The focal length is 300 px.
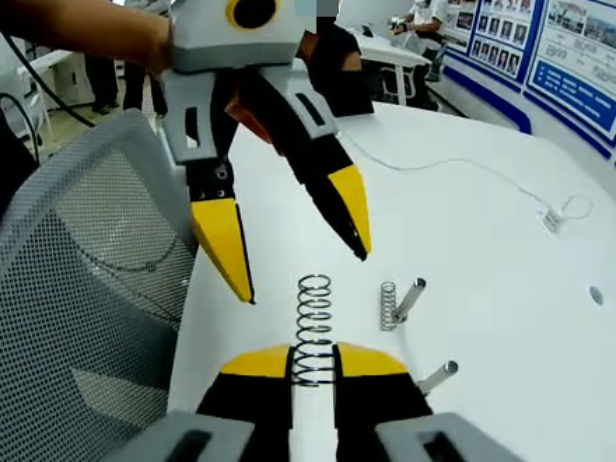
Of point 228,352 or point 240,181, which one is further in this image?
point 240,181

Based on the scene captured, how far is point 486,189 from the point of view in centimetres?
49.0

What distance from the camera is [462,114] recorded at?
125.62 inches

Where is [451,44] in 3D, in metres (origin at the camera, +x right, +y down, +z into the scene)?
(1.982, -2.542, 3.111)

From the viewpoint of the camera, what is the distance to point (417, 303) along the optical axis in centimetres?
29.7

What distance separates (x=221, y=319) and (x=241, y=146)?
1.120 feet

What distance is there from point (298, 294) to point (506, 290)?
0.873 feet

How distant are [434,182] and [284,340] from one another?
0.382 metres

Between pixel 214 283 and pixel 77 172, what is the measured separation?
0.575 feet

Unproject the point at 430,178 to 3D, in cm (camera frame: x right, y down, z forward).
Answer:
(21.9, -9.2, 49.1)

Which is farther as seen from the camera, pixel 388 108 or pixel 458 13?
pixel 458 13

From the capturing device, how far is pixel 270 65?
0.521 ft

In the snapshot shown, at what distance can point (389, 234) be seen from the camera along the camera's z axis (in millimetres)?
374

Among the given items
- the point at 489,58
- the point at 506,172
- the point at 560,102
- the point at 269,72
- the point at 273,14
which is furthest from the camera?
the point at 489,58

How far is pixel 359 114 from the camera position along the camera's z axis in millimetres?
684

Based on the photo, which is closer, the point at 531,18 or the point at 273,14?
the point at 273,14

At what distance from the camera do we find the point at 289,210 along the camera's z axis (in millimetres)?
389

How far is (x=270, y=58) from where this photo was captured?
0.152 metres

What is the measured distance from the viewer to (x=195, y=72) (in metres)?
0.141

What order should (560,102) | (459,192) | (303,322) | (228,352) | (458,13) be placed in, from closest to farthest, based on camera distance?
(228,352)
(303,322)
(459,192)
(560,102)
(458,13)

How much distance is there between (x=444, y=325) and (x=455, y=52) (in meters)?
4.147

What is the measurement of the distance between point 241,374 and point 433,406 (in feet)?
0.710

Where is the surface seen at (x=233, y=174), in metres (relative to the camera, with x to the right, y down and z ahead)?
(-0.037, -0.027, 0.139)
